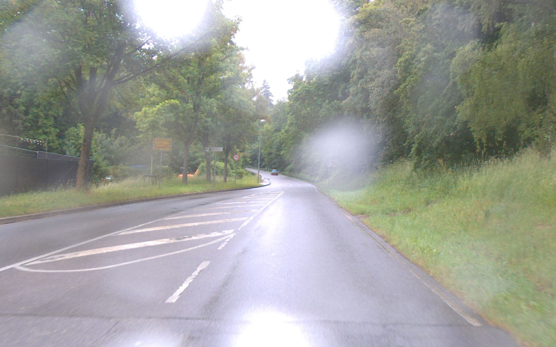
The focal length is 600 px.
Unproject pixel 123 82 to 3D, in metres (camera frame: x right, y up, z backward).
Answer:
(-6.72, 3.76, -26.33)

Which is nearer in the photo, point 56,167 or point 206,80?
point 56,167

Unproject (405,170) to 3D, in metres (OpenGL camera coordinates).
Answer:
(7.06, 0.15, -33.10)

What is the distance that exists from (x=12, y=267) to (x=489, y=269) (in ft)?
23.6

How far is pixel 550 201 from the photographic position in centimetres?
1327

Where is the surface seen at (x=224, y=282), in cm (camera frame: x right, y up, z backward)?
(-71, -138, -800)

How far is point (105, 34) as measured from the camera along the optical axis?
22.4 metres

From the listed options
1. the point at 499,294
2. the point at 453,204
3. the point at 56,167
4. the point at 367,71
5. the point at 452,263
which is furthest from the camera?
the point at 367,71

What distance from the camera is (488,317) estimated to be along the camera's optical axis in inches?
252

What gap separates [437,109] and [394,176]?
10.3 m

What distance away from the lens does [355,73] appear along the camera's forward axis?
45.9 metres

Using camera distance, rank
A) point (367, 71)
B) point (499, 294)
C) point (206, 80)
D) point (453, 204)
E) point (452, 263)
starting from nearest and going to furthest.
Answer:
point (499, 294) → point (452, 263) → point (453, 204) → point (367, 71) → point (206, 80)

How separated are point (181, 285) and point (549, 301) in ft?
15.2

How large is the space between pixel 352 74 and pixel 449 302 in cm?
4883

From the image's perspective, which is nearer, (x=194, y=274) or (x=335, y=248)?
(x=194, y=274)

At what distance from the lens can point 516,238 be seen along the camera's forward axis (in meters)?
12.1

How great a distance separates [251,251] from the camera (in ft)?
36.7

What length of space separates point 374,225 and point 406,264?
21.9ft

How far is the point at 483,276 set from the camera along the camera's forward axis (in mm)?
8289

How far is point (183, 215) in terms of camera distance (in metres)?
18.9

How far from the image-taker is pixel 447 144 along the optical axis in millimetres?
25415

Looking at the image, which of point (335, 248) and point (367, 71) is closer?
point (335, 248)

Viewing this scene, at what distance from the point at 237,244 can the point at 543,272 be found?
18.5ft
